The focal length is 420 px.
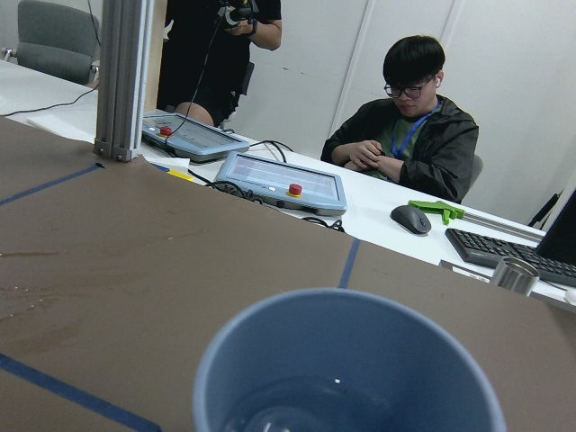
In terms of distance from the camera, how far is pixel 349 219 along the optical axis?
0.937 metres

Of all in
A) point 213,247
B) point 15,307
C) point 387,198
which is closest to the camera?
point 15,307

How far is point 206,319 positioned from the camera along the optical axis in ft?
1.269

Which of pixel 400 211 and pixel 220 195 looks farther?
pixel 400 211

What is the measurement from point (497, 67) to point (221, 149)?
177.3cm

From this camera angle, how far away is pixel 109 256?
435 millimetres

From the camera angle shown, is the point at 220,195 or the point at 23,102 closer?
the point at 220,195

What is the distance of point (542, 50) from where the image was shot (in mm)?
2087

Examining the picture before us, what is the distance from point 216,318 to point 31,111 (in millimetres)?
981

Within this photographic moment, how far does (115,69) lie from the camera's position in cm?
59.4

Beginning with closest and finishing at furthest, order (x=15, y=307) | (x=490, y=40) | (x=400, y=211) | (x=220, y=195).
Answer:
1. (x=15, y=307)
2. (x=220, y=195)
3. (x=400, y=211)
4. (x=490, y=40)

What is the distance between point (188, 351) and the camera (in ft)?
1.132

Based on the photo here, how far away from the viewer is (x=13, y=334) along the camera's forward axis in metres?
0.317

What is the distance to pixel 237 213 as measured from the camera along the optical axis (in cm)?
59.7

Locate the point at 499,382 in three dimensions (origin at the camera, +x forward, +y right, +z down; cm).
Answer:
(40.7, 20.6, 16.4)

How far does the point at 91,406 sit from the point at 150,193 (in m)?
0.351

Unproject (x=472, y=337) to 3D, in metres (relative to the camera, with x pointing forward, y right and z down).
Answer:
(0.465, 0.206, 0.137)

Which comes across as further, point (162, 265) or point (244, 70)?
point (244, 70)

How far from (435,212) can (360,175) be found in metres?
0.258

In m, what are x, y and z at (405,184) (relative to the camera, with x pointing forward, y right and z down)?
(1.369, 0.383, -0.098)

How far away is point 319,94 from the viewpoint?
2.393 m

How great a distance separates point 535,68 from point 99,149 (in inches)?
87.95

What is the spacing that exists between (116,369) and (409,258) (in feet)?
1.388
